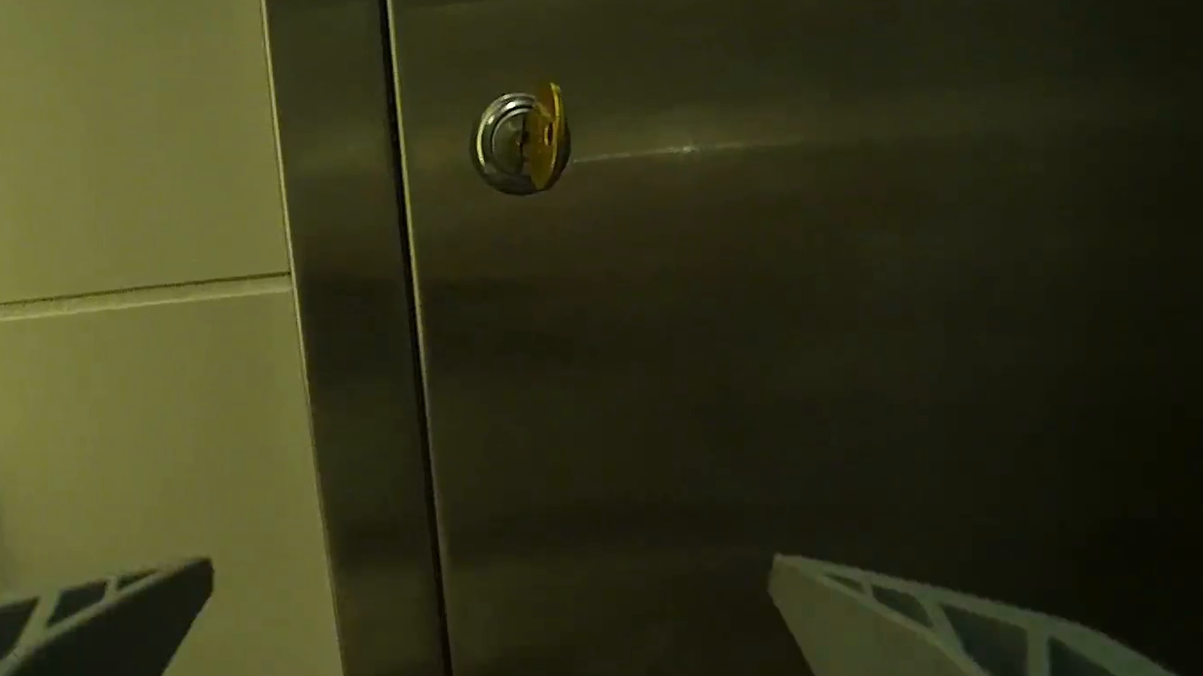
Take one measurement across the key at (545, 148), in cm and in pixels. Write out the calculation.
Real span ~ 2.4 cm
Edges: (545, 83), (545, 189)
Span in pixels = 189 - 83 = 106 px
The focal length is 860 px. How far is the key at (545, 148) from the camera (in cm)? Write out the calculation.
Distance from the camera = focal length * real span / span in pixels = 860 * 2.4 / 106 = 19.5 cm
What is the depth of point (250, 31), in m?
0.181
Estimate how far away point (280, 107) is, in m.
0.181
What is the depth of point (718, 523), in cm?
22.0
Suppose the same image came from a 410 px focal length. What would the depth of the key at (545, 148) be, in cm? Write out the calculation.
Distance from the camera = focal length * real span / span in pixels = 410 * 2.4 / 106 = 9.3 cm
